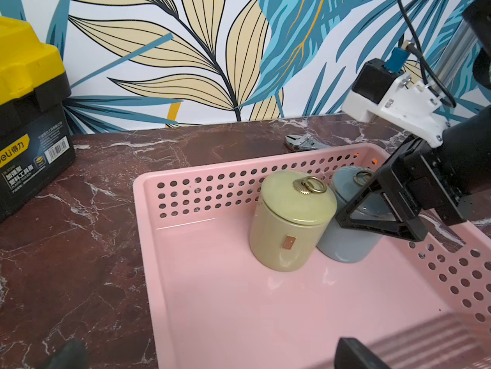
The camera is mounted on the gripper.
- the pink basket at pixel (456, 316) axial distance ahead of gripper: 5.7 inches
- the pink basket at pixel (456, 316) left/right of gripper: right
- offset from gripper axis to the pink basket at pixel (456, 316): right by 10.9 inches and down by 6.1 inches
